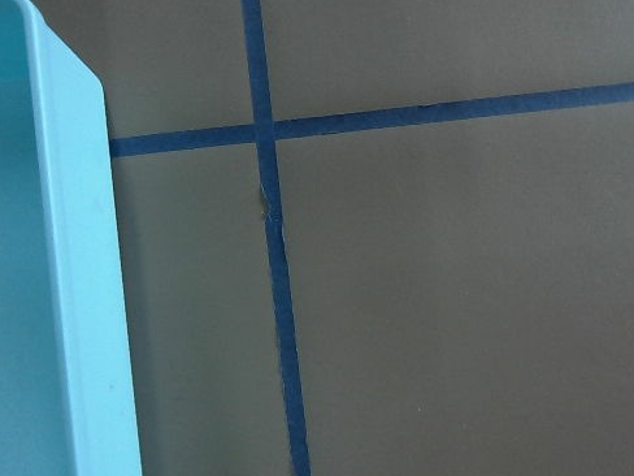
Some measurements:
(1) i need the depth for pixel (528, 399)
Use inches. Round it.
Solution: 13 in
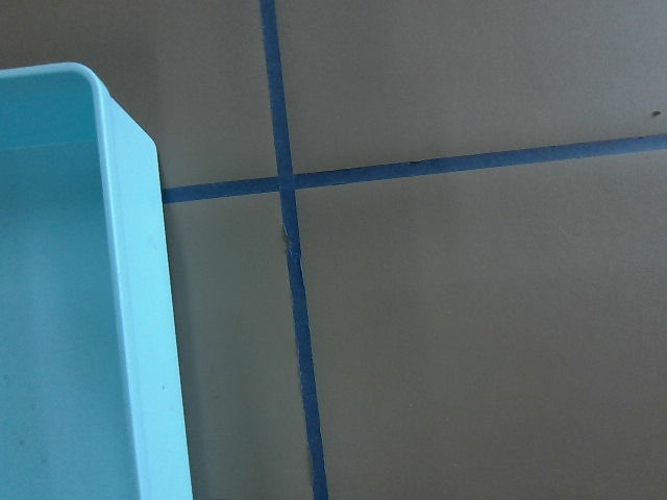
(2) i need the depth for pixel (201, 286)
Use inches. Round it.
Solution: 13 in
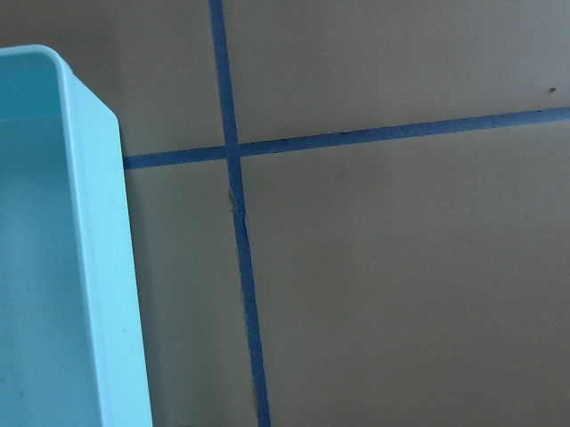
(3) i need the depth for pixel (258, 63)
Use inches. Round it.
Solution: 13 in
